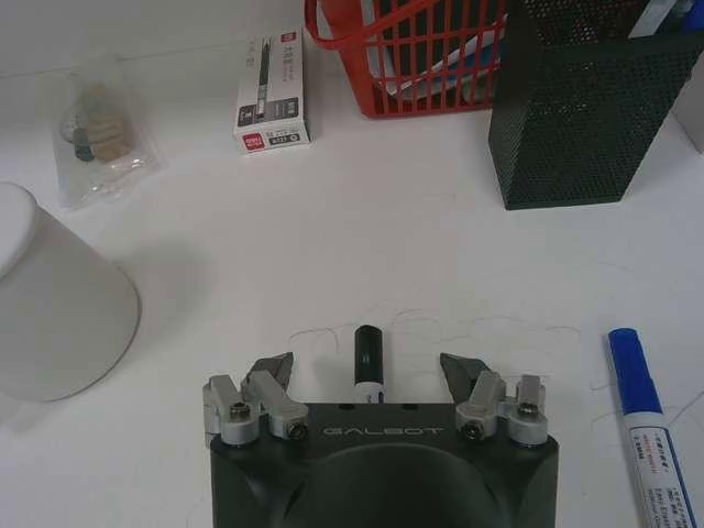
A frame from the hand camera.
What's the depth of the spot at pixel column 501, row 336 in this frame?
235 millimeters

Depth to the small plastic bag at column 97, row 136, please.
368 millimeters

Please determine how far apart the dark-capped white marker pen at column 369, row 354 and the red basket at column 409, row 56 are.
208 millimeters

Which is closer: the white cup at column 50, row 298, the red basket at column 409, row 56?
The white cup

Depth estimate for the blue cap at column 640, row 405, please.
193 millimeters

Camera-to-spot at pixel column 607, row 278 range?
245 millimeters

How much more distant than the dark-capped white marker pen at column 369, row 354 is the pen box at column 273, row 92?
133 millimeters

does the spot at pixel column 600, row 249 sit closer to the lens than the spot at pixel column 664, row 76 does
Nope

